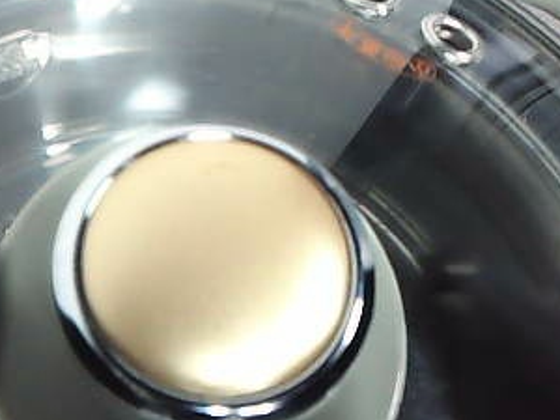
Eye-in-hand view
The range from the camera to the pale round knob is 124 mm.
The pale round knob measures 39 mm across.
